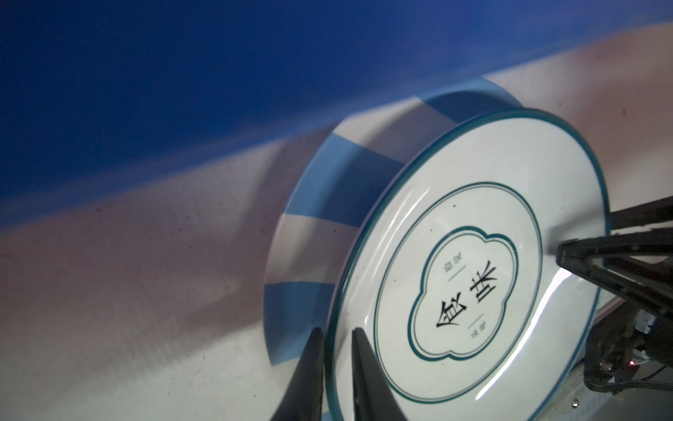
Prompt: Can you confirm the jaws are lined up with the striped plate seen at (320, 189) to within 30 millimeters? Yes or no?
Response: no

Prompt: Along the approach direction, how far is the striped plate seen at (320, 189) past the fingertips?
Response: Something like 3.1 centimeters.

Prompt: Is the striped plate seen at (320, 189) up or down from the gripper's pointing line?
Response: It's up in the gripper's frame.

